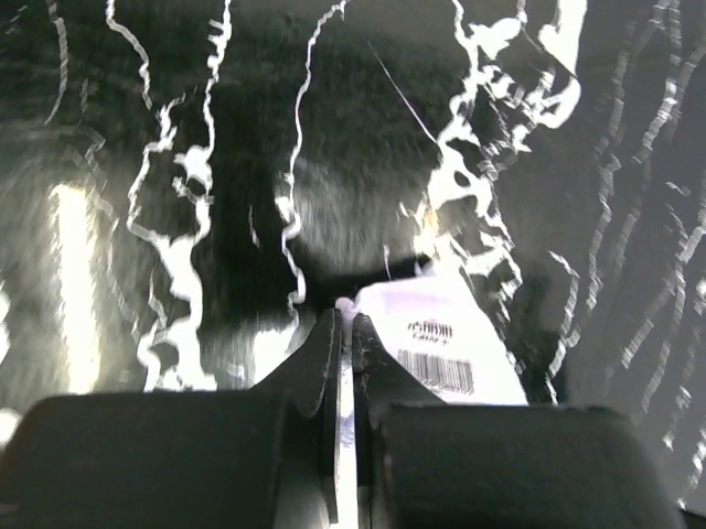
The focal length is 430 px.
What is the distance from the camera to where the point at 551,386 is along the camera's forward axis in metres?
0.215

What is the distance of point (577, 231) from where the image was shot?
0.188 metres

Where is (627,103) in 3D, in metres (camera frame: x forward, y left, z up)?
(0.175, -0.112, 0.068)

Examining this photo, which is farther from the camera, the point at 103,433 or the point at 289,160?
the point at 289,160

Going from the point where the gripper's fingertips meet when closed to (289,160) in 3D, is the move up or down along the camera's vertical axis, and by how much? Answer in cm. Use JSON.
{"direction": "up", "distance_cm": 5.4}

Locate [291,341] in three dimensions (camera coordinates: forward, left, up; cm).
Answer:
(16.0, 2.3, -2.7)

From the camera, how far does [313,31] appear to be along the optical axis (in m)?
0.129

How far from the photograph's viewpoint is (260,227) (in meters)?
0.143

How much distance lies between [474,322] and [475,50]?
0.099 m

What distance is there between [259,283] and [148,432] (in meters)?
0.119

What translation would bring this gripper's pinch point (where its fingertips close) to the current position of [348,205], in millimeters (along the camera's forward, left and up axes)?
(1, 0, 41)

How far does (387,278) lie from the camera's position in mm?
165

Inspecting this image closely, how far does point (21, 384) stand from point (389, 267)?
127mm

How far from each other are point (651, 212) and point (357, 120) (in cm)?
15.1

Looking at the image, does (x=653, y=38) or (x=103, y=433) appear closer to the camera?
(x=103, y=433)

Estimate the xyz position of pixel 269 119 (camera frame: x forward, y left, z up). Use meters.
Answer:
(0.133, 0.026, 0.046)

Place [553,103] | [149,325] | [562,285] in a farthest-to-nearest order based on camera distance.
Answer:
[562,285] > [553,103] > [149,325]

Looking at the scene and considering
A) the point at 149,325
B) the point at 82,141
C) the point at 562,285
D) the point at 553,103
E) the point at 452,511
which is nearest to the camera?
the point at 452,511

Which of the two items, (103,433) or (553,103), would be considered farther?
(553,103)

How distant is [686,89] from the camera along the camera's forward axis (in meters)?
0.183

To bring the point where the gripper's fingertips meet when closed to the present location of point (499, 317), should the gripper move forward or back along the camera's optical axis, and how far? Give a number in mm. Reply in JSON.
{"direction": "forward", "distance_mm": 40}

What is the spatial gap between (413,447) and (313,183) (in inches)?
4.75

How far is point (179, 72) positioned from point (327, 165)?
5.1 centimetres

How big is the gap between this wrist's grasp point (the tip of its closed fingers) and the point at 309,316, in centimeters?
1.8

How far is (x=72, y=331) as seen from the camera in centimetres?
13.4

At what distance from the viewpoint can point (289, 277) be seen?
152 millimetres

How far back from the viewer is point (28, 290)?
12.6 centimetres
